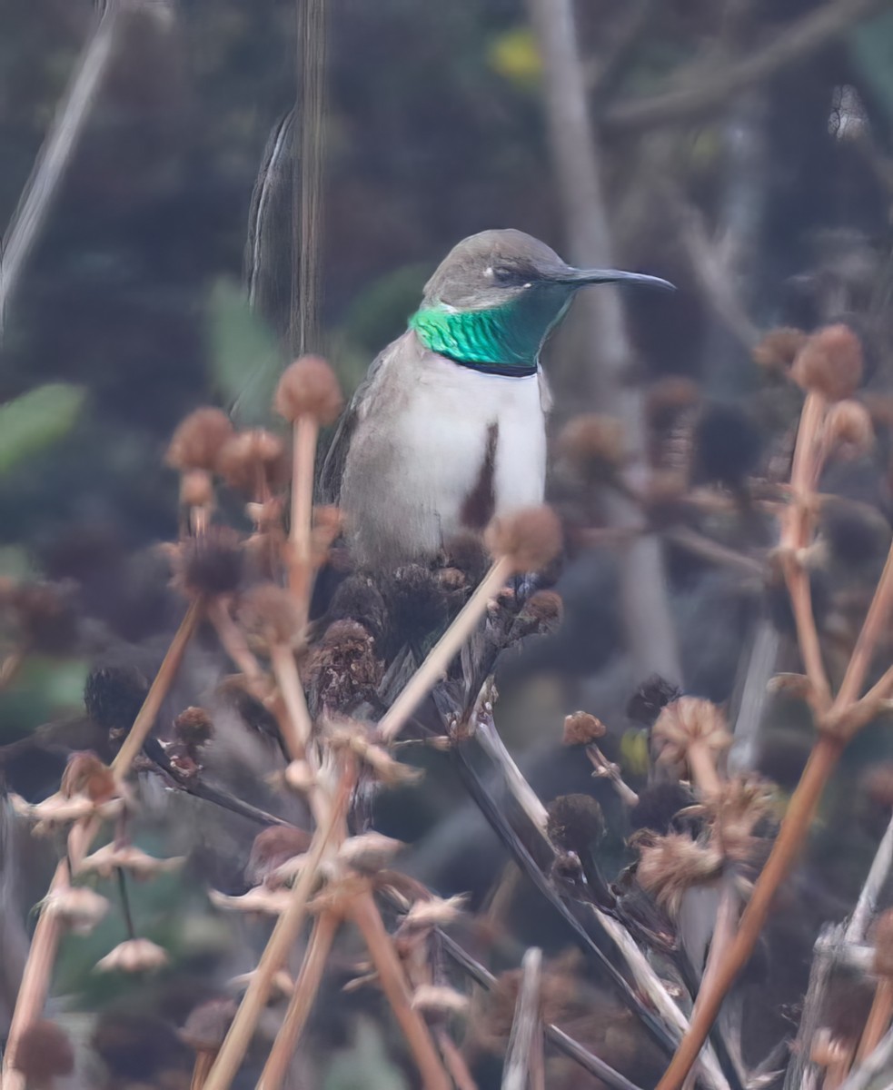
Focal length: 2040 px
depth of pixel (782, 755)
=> 360 millimetres
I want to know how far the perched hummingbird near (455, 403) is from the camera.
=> 394 millimetres
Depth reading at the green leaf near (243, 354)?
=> 373 millimetres
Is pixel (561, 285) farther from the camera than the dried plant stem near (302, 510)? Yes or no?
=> yes
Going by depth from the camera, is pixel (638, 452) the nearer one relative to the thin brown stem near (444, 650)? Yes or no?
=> no
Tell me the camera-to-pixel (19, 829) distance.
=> 375 millimetres
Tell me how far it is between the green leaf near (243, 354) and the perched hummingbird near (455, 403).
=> 45 millimetres
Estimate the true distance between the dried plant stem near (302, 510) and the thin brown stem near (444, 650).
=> 31 millimetres
